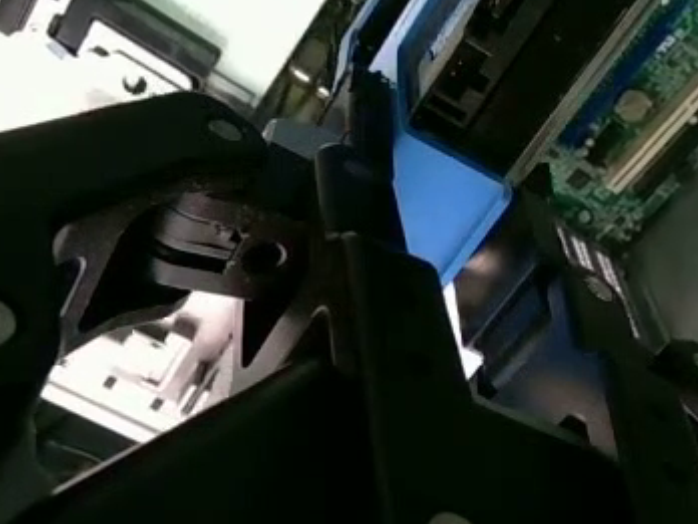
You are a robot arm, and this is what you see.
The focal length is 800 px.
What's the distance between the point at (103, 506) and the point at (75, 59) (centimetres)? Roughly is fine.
~27cm.
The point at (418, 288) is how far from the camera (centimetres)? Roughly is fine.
~9cm.
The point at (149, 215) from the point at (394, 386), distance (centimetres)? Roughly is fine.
~4cm.
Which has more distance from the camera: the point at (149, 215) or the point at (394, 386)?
The point at (149, 215).
